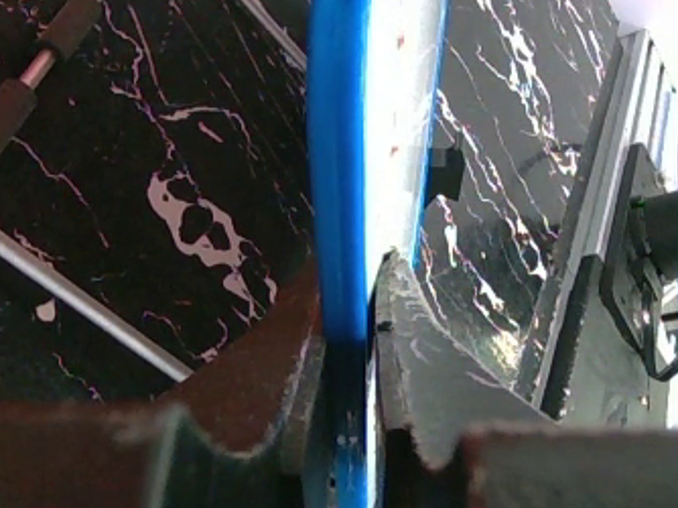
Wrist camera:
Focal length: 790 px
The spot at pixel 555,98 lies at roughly 0.546 metres from the camera.
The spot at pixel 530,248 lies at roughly 0.458 metres from the camera.
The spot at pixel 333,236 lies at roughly 0.094 metres from the camera.
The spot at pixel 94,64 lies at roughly 0.243 metres from the camera.
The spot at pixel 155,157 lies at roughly 0.254 metres from the camera.
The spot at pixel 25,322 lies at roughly 0.209 metres from the camera.
